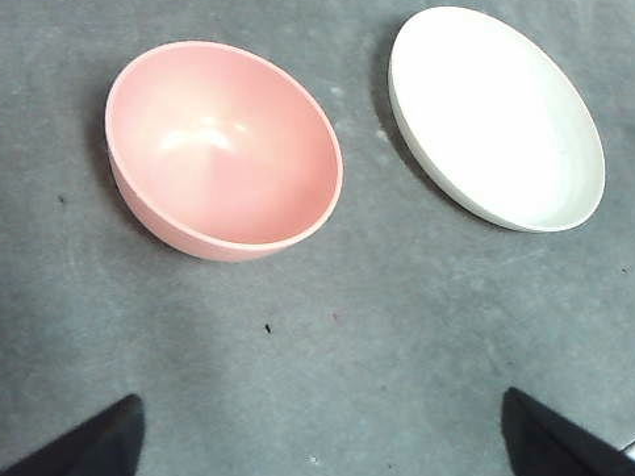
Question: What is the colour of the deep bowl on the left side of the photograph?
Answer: Light pink

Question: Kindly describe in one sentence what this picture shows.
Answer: The picture shows a pink bowl and a shallow white dish on a grey surface, with two dark gripper fingers visible at the lower edge.

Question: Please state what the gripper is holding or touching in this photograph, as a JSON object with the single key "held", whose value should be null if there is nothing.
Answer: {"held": null}

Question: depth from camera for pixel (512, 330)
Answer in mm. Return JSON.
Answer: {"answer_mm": 399}

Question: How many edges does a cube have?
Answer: A cube has twelve edges.

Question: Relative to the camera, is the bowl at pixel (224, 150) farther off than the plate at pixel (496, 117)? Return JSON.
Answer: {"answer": false}

